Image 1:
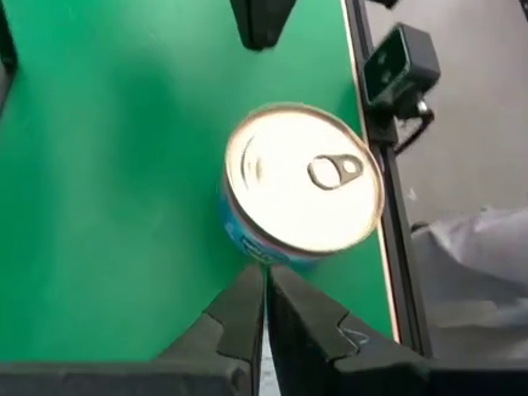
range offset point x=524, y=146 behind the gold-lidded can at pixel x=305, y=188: 155.8 centimetres
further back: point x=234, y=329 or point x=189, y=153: Point x=189, y=153
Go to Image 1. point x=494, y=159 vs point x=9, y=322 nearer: Point x=9, y=322
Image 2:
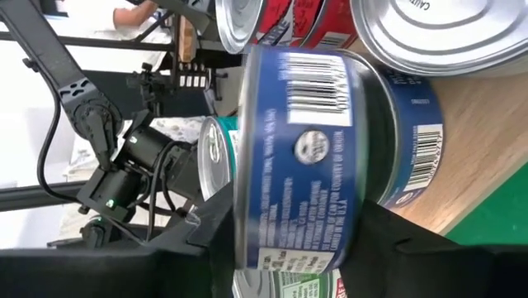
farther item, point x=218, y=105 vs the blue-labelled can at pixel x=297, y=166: Point x=218, y=105
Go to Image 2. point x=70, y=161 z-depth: 283.3 centimetres
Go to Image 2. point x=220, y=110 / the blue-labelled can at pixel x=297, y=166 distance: 356.3 centimetres
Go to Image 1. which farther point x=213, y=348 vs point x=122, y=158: Point x=122, y=158
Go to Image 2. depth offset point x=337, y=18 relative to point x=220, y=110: -341.8 centimetres
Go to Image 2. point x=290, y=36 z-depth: 13.8 centimetres
